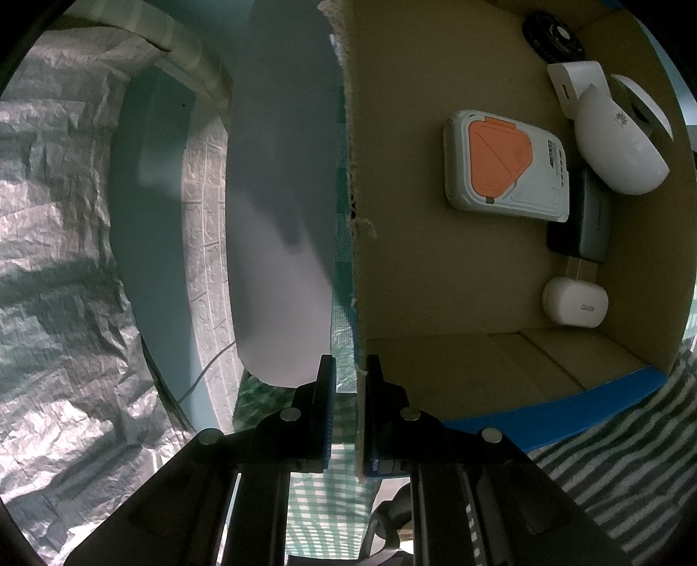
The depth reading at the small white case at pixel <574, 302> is 14 centimetres.
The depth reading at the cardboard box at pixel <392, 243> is 16 centimetres.
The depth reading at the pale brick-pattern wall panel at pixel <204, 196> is 48 centimetres.
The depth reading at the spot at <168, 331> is 41 centimetres.
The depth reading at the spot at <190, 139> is 39 centimetres.
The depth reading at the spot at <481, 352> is 15 centimetres.
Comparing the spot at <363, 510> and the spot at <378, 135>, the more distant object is the spot at <363, 510>.
